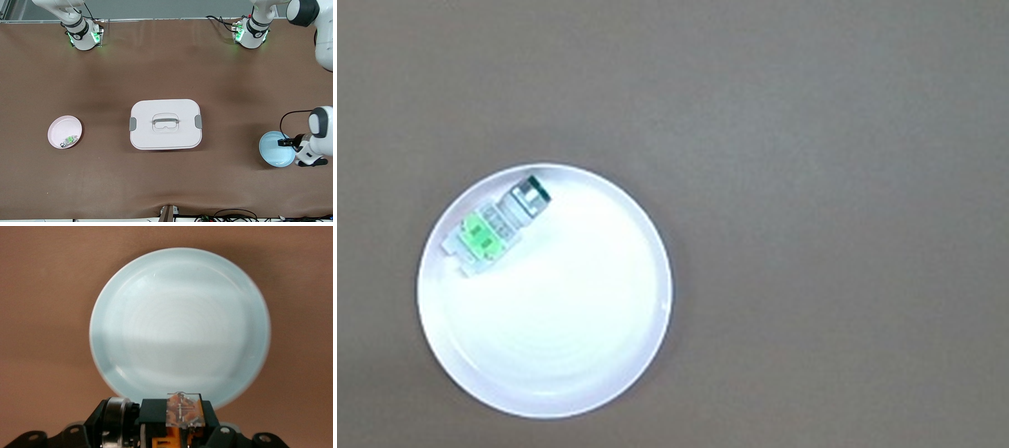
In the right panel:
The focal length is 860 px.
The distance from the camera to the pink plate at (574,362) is 65 cm.
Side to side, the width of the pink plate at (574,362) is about 19 cm.
